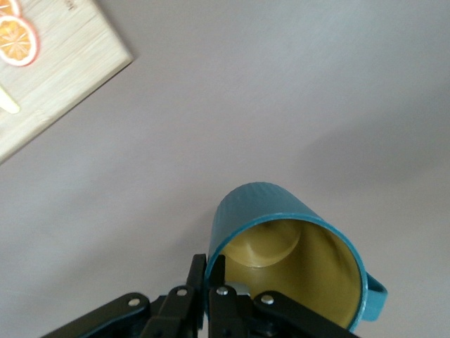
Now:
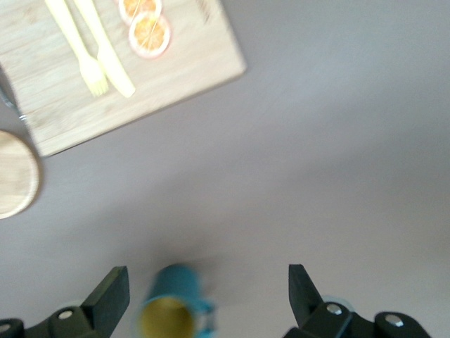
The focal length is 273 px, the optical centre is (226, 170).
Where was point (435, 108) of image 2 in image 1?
[379, 49]
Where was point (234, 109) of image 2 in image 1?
[132, 104]
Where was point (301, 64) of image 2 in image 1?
[196, 33]
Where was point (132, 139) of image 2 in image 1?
[37, 157]
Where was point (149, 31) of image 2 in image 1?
[12, 37]
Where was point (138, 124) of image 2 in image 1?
[39, 141]
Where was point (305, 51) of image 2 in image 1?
[197, 16]
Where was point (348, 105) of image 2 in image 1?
[263, 70]
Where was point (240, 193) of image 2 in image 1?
[160, 196]
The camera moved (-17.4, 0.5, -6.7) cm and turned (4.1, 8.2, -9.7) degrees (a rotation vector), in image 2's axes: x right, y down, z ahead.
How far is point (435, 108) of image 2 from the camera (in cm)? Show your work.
Same point in image 1: (379, 49)
Lens distortion: small
Corrected for the turn = (379, 49) rotated by (-4.1, -8.2, 9.7) degrees = (343, 101)
Parallax in x = 343 - 435 = -92 px
Pixels from centre = 343 - 226 = 117 px
Depth = (focal length * move right - pixels from centre * move ahead) / parallax = (273 * (-17.4) - 117 * (-6.7)) / (-92) = (-4750.2 - (-783.9)) / (-92) = -3966.3 / (-92) = 43.1 cm
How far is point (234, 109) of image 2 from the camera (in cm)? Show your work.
Same point in image 1: (132, 104)
Lens distortion: small
Corrected for the turn = (132, 104) rotated by (-4.1, -8.2, 9.7) degrees = (100, 102)
Parallax in x = 100 - 234 = -134 px
Pixels from centre = 100 - 226 = -126 px
Depth = (focal length * move right - pixels from centre * move ahead) / parallax = (273 * (-17.4) - (-126) * (-6.7)) / (-134) = (-4750.2 - 844.2) / (-134) = -5594.4 / (-134) = 41.7 cm
